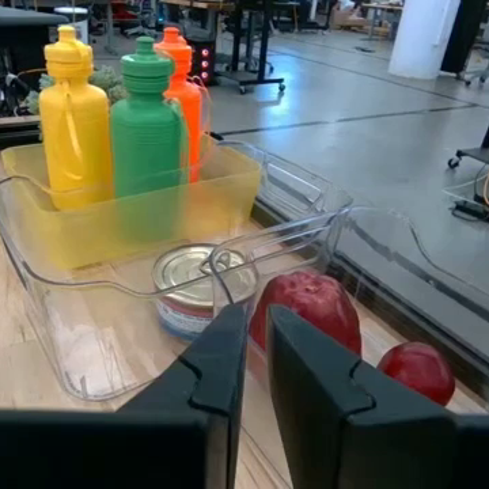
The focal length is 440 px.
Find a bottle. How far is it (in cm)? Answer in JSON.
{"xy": [190, 90], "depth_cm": 50.4}
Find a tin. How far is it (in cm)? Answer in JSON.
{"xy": [184, 307], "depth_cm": 32.8}
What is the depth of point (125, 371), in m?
0.325
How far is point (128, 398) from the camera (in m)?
0.304
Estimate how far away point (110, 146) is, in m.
0.480
